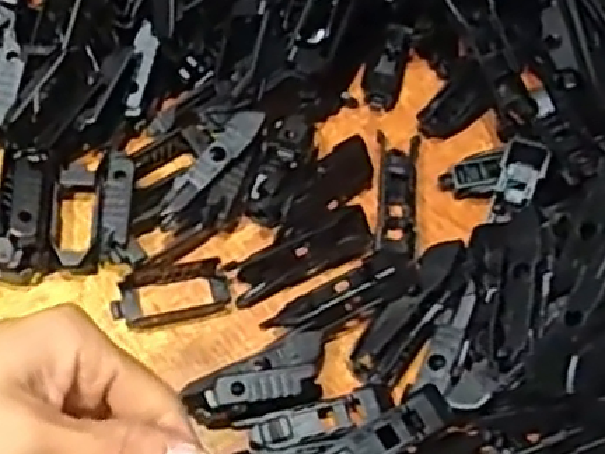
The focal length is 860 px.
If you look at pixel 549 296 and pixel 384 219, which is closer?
pixel 549 296

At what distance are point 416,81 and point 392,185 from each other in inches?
2.65

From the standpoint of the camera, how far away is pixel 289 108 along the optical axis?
40.3 cm

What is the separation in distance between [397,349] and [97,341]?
156mm

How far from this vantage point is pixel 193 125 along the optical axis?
397 mm

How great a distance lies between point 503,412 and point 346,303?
0.07 metres

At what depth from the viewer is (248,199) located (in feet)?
1.27

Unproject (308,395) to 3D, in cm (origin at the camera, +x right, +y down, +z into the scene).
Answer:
(0.2, 6.9, 35.4)

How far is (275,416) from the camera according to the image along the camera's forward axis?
0.35 metres

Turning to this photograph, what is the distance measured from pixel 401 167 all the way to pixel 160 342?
0.14m

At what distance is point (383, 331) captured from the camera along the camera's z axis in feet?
1.19

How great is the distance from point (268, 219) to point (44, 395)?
0.17 meters

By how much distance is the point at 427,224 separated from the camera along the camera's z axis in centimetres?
41.2

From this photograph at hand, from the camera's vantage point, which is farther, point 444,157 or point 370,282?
point 444,157

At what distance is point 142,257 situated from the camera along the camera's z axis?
14.45 inches

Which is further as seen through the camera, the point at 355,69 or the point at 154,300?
the point at 355,69

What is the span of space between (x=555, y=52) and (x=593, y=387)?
0.17m

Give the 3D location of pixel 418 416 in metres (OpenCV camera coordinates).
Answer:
(0.045, 0.074, 0.340)

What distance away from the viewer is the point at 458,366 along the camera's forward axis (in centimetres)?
36.3

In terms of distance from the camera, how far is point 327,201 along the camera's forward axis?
40.1 cm

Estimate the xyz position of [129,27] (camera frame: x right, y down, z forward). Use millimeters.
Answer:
(-80, -92, 392)
